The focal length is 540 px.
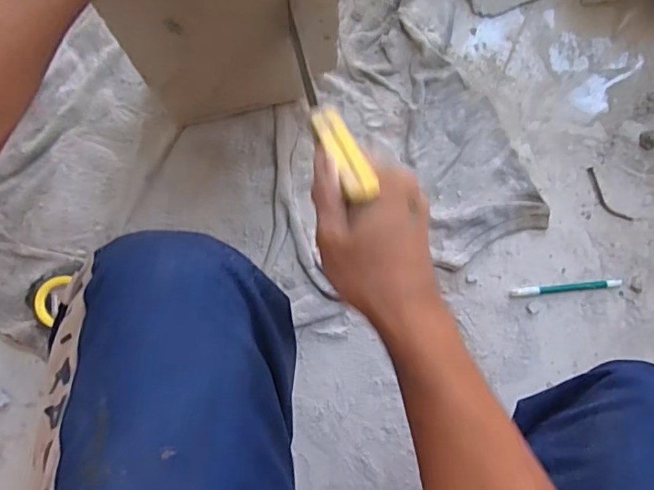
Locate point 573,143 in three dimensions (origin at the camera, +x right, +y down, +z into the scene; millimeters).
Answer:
(322, -131, 688)

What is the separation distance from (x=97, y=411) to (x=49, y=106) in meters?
0.424

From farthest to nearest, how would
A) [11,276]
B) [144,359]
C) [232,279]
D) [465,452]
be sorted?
1. [11,276]
2. [232,279]
3. [144,359]
4. [465,452]

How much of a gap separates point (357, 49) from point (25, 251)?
454 mm

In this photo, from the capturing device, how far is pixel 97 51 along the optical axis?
656mm

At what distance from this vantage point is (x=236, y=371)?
39.7 cm

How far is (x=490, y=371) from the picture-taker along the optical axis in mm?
662

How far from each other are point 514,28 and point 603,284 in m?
0.350

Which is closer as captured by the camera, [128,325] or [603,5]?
[128,325]

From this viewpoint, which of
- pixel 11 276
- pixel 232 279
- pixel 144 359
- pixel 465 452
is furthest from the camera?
pixel 11 276

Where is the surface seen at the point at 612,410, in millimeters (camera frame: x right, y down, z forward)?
(232, 135, 421)

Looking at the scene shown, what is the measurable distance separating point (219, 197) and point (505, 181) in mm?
356

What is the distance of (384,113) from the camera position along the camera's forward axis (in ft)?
2.201

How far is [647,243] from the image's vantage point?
2.230 ft

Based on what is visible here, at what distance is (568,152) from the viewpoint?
68.6 centimetres

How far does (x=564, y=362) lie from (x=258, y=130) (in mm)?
481

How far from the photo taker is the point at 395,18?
0.673 m

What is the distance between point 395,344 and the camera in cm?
33.6

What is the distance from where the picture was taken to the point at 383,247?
1.130 feet

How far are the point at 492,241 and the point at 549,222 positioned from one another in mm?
82

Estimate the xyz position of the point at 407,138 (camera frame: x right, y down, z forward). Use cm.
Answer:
(10.2, -13.2, 67.4)

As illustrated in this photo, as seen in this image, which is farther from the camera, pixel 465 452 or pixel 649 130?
pixel 649 130

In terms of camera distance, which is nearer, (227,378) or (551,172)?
(227,378)
